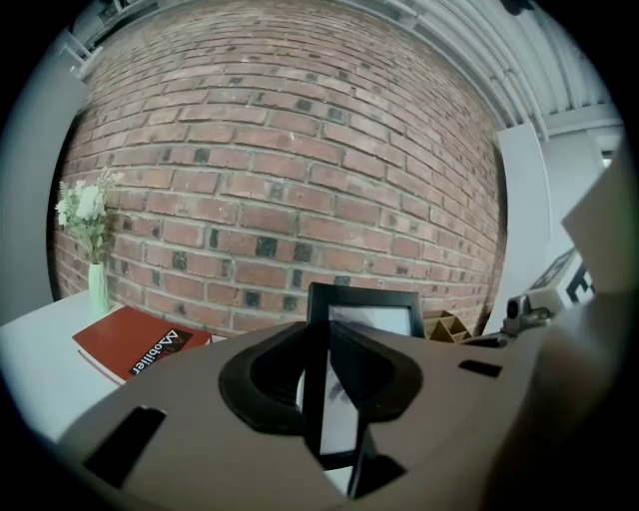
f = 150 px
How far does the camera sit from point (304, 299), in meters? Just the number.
0.329
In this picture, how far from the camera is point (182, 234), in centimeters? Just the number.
25.6
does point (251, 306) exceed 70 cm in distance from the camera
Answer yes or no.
no
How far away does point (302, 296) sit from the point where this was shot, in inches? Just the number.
12.9
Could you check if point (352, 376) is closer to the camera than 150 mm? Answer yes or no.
yes
